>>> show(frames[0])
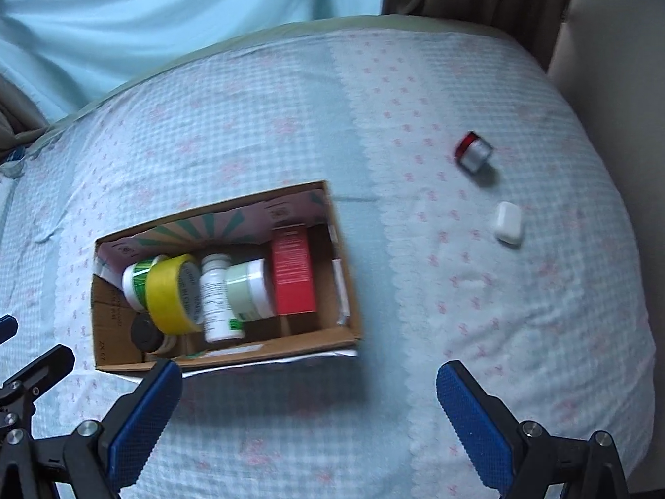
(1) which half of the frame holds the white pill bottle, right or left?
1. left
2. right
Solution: 1
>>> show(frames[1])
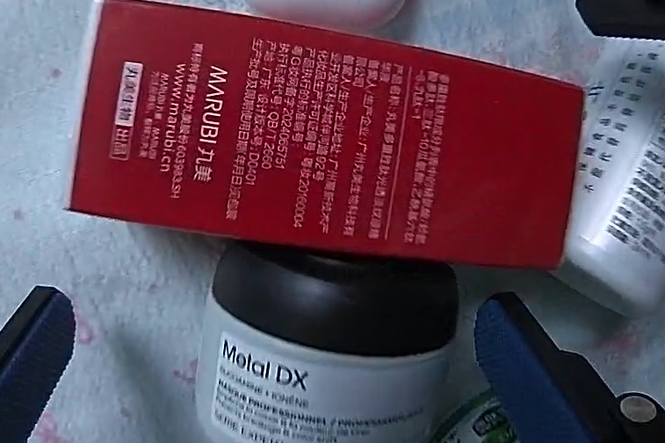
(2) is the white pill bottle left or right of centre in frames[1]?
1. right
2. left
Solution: 1
